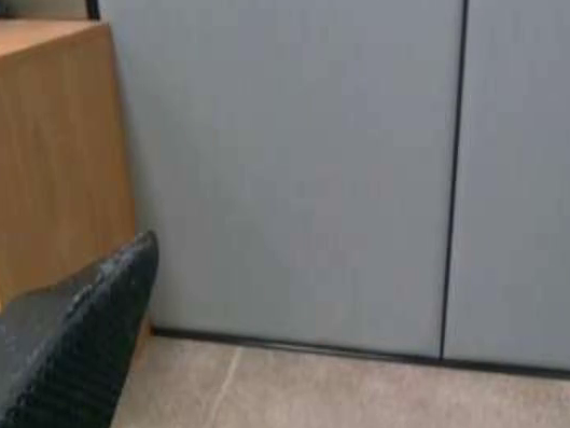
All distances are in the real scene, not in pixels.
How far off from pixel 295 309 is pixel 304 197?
0.15 m

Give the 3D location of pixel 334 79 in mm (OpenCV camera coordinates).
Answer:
(70, -140, 724)

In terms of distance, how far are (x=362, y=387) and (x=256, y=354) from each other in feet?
0.63

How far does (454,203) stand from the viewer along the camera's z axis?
2.382 feet

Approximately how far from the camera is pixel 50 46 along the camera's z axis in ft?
2.33

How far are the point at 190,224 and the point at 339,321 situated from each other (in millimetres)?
276

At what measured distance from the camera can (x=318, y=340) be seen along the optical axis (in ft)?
2.83

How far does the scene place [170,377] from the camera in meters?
0.85

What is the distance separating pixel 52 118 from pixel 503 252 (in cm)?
63.6

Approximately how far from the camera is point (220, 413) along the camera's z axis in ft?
2.54

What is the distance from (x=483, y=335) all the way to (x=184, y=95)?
1.766ft

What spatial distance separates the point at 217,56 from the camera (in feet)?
2.55

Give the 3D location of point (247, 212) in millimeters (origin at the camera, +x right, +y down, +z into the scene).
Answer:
(-58, 0, 834)

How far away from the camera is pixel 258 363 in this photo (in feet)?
2.80

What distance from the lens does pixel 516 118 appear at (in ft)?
2.18

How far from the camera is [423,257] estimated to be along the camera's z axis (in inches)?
30.10

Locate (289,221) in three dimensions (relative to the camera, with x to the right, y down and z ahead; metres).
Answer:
(0.009, 0.009, 0.812)

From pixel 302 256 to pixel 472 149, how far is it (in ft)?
0.95
